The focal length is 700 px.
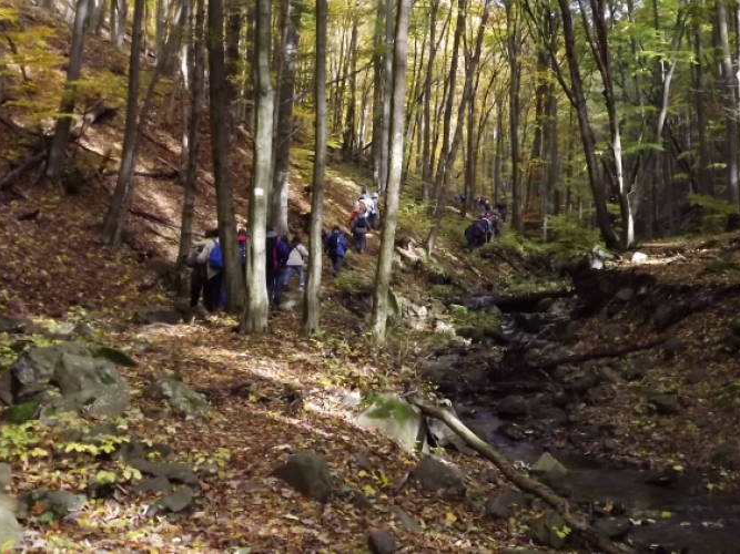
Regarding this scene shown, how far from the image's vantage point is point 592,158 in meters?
18.5

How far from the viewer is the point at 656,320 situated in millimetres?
14377

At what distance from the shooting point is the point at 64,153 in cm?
1657

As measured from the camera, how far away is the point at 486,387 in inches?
529

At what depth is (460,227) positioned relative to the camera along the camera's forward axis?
30.4m

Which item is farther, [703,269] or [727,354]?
[703,269]

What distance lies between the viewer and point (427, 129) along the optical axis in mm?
31069

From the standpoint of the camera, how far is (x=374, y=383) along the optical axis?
1058cm

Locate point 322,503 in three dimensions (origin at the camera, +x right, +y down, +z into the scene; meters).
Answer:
(-0.45, 2.14, 6.62)

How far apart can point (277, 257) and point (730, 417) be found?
8.82 metres

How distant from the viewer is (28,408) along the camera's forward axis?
6745 mm

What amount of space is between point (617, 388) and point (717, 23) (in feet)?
35.5

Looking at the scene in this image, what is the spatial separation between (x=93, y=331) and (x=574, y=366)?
920cm

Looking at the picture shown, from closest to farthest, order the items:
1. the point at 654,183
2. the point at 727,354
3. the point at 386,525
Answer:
the point at 386,525 → the point at 727,354 → the point at 654,183

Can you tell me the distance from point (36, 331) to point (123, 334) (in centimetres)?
129

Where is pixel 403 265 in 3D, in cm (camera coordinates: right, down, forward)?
(102, -36, 2155)

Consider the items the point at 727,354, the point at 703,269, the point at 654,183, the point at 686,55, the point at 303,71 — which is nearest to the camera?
the point at 727,354

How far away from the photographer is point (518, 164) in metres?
27.4

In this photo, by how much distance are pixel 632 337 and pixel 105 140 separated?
571 inches

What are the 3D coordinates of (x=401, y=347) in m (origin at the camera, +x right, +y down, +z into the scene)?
(0.60, 1.35, 13.46)

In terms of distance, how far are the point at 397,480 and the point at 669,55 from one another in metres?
19.8

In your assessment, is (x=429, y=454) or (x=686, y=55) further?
(x=686, y=55)

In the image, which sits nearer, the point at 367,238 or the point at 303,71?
the point at 303,71
